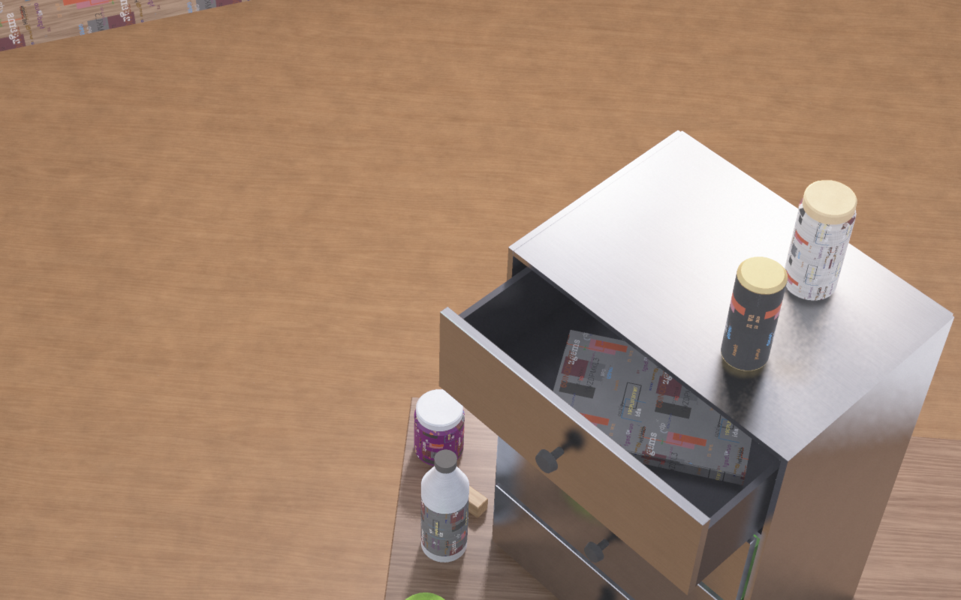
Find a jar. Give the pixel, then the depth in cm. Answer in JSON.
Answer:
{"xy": [438, 425], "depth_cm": 240.8}

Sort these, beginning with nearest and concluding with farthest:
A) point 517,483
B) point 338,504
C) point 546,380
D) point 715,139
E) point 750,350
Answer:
1. point 750,350
2. point 546,380
3. point 517,483
4. point 338,504
5. point 715,139

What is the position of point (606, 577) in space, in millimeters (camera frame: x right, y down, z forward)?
(163, 360, 2194)

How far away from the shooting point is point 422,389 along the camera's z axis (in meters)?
3.671

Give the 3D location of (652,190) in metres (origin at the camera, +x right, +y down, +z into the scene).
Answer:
(0.205, -0.131, 2.030)

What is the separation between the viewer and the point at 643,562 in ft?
6.866

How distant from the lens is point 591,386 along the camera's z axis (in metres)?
1.990

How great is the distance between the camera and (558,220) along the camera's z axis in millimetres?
1992

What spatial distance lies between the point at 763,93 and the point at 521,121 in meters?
0.636

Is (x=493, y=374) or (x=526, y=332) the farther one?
(x=526, y=332)

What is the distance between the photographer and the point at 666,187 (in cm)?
203.4

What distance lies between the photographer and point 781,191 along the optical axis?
4106 mm

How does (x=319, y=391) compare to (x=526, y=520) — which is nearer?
(x=526, y=520)

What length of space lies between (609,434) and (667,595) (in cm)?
26.8

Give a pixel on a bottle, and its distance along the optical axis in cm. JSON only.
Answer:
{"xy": [444, 509], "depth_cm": 227.6}

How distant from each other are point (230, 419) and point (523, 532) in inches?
56.37

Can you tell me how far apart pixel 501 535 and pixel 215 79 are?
7.447ft

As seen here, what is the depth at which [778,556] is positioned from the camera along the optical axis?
1.955 meters

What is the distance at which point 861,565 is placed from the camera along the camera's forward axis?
7.463 ft
